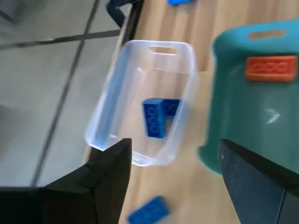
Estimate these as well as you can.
The breadth of the orange-red block at <271, 67> is about 0.04 metres.
